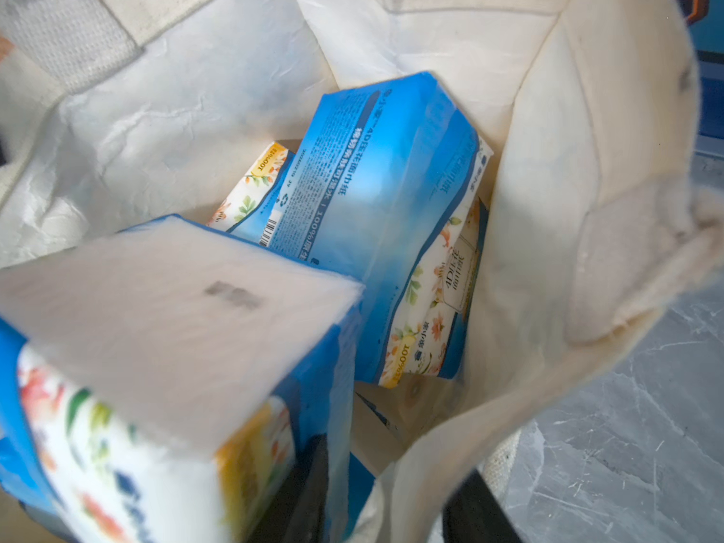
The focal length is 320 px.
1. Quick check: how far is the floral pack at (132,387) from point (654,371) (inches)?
Estimated: 16.1 in.
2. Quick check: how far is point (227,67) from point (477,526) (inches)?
Estimated: 8.4 in.
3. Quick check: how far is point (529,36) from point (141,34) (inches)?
Estimated: 6.5 in.
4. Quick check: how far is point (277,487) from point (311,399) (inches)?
Estimated: 0.7 in.
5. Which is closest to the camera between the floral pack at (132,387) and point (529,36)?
Closer: the floral pack at (132,387)
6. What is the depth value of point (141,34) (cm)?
Roughly 15.1 cm from the viewpoint.
